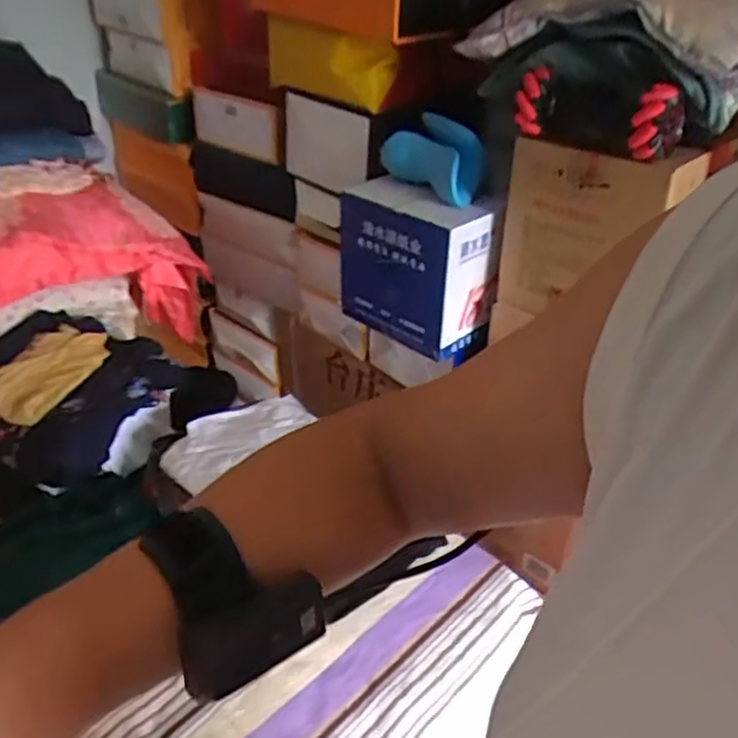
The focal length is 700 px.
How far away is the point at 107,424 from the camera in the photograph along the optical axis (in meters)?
1.245

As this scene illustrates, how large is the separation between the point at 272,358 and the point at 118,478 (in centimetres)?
60.6

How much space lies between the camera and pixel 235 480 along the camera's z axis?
38.1cm

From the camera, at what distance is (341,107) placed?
1.374 meters

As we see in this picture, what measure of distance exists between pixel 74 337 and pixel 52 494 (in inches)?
12.68

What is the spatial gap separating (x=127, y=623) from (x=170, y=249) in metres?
1.264

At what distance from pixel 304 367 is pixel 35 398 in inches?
24.08

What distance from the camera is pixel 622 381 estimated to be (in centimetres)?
26.1

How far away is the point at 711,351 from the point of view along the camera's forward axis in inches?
9.15

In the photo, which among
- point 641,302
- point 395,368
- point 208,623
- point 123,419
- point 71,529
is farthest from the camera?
point 395,368

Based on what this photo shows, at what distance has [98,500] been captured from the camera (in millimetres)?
1243

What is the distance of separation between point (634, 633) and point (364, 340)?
126.7 cm

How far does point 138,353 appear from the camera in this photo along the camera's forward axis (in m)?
1.307

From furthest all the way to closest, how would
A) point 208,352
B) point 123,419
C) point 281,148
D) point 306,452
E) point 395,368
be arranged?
point 208,352
point 281,148
point 395,368
point 123,419
point 306,452

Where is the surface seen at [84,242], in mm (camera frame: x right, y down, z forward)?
(-565, -251, 1398)

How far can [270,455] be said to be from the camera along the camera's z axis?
391 millimetres

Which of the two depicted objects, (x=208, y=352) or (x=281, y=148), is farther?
(x=208, y=352)

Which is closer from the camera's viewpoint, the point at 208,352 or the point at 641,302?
the point at 641,302

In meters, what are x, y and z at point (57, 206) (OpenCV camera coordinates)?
(-0.590, -0.307, 1.330)

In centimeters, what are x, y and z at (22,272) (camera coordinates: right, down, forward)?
(-65.1, -18.2, 132.0)

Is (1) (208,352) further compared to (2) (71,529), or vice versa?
(1) (208,352)

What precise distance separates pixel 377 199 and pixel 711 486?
1056 millimetres

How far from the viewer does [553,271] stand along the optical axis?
110.3cm
